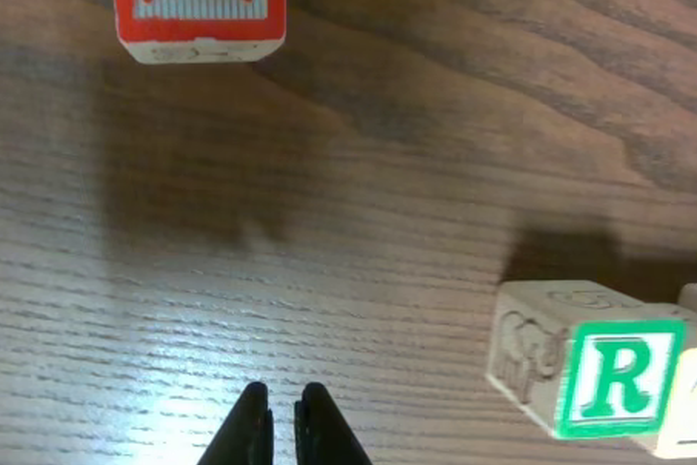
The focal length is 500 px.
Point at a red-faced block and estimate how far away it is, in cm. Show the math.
Pixel: (200, 3)
Endpoints: (117, 10), (285, 10)
Apparent size = 285 − 117 = 168 px
Real size ≈ 2.8 cm
Distance from the camera = focal length × real size / apparent size = 500 × 2.8 / 168 = 8.3 cm
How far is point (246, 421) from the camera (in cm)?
7.6
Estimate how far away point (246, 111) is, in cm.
11.8
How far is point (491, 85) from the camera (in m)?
0.126
